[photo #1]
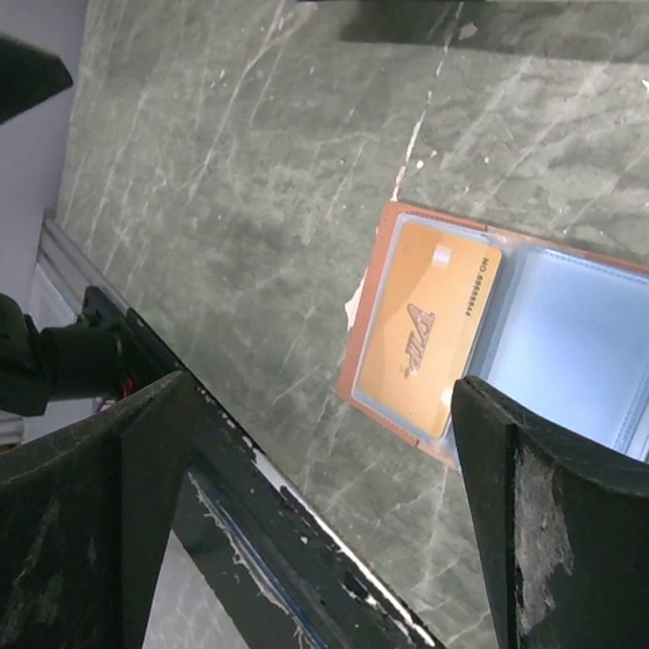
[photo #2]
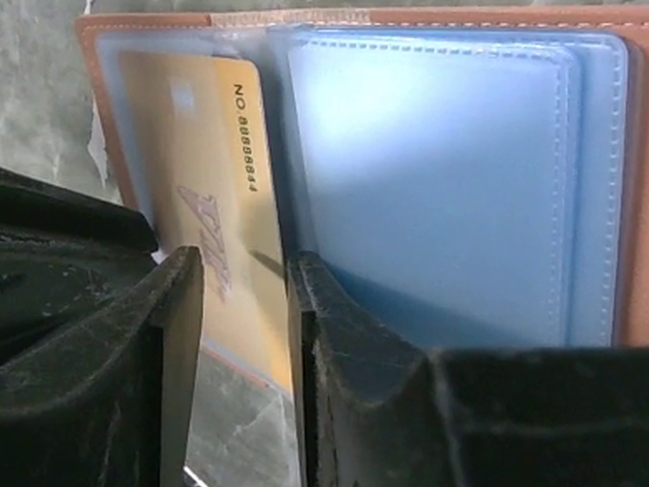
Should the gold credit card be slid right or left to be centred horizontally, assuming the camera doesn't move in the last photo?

Right

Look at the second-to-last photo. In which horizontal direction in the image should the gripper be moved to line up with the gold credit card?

Right

